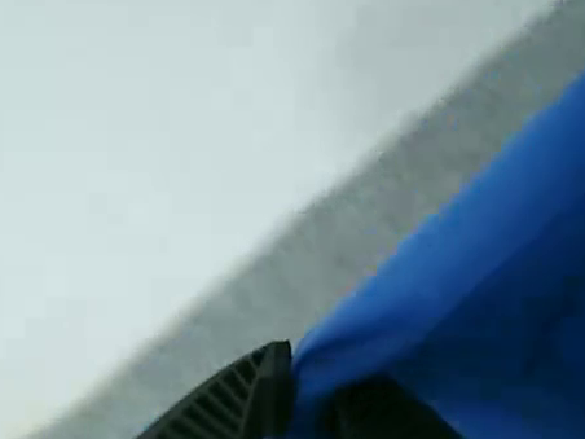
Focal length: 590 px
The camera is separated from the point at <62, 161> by 320 mm.
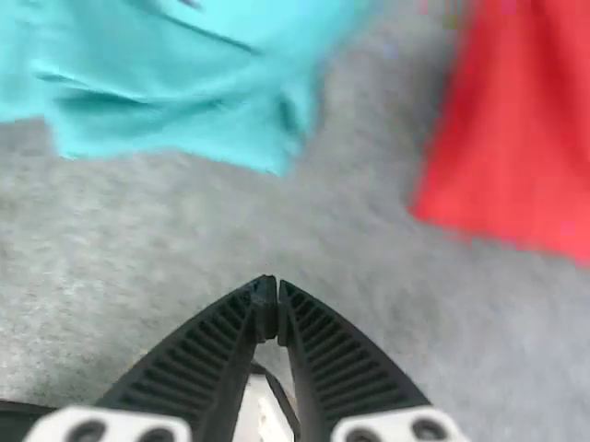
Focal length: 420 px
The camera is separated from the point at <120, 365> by 251 mm.
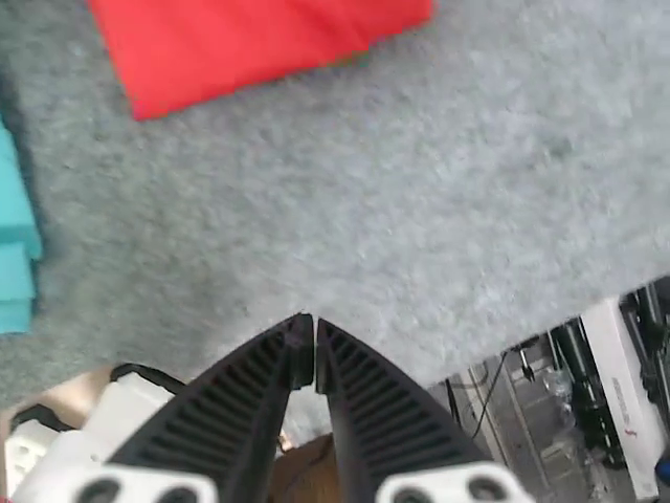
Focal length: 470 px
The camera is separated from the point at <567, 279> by 279 mm.
